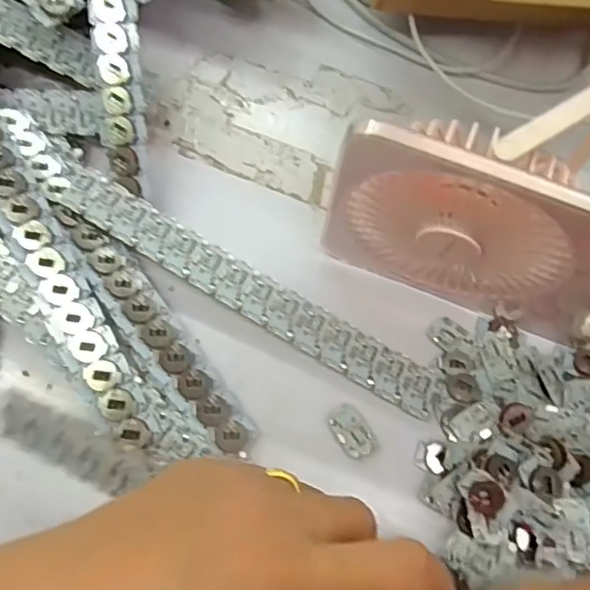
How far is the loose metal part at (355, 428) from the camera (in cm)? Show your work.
Edges: (336, 406), (369, 455)
Physical span ~ 3.4 cm
Apparent span = sqrt((369 - 336)**2 + (455 - 406)**2) = 59 px
Focal length ~ 570 px
Distance from the camera = focal length * physical span / apparent span = 570 * 3.4 / 59 = 32.8 cm
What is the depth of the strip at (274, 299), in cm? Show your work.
Edges: (71, 186), (441, 405)
Physical span ~ 25.8 cm
Apparent span = sqrt((441 - 71)**2 + (405 - 186)**2) = 430 px
Distance from the camera = focal length * physical span / apparent span = 570 * 25.8 / 430 = 34.2 cm
